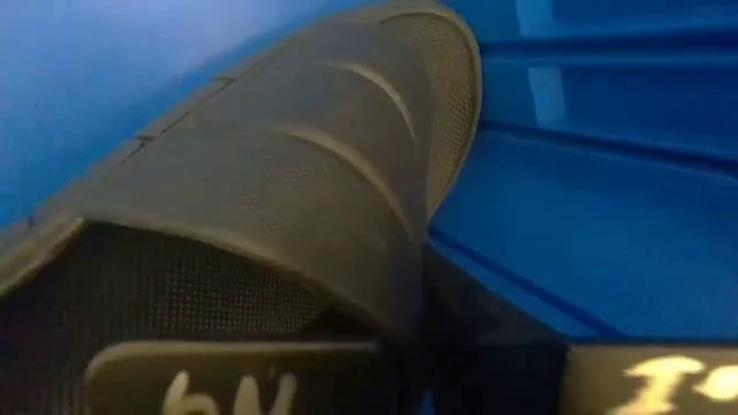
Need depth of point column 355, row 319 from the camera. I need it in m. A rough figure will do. 0.06
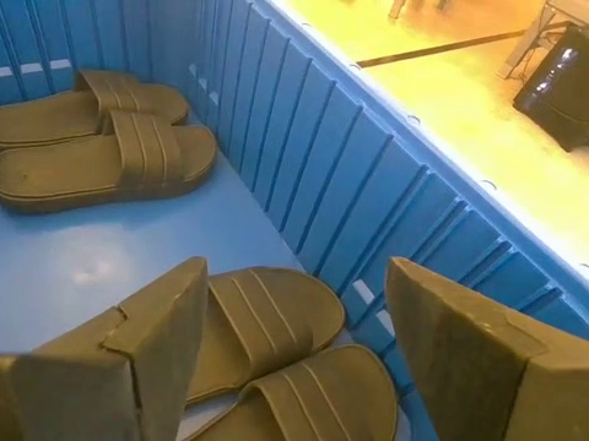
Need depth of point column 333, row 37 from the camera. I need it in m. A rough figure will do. 2.71
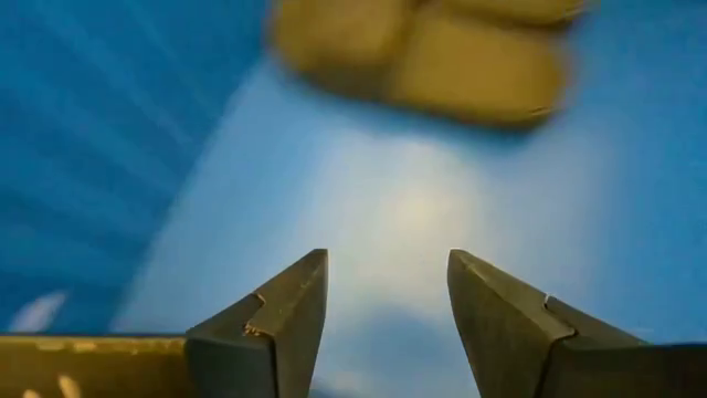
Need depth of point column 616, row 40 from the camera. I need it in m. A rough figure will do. 0.30
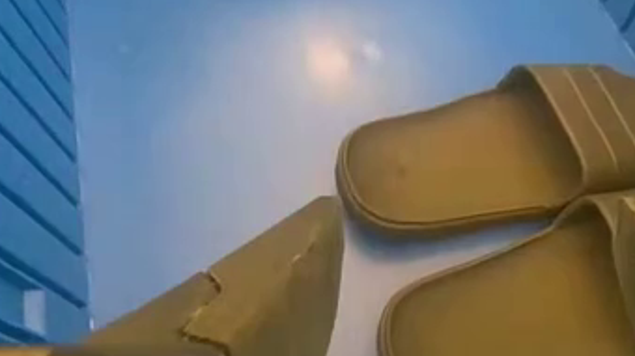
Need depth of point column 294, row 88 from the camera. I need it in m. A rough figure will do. 0.43
